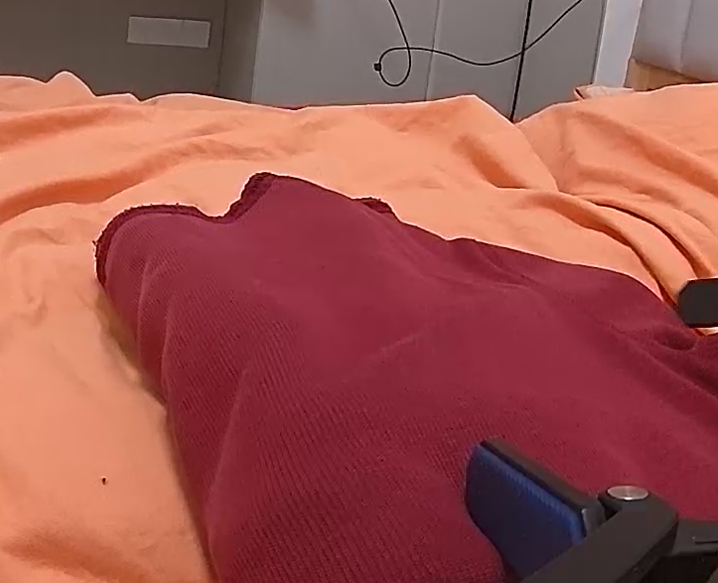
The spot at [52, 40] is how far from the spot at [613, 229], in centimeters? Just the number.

207.2

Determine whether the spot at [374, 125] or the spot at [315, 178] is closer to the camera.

spot at [315, 178]

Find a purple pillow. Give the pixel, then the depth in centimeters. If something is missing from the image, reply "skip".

skip

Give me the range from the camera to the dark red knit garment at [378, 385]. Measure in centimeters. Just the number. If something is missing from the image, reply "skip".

18.7

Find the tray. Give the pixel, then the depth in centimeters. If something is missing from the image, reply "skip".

skip

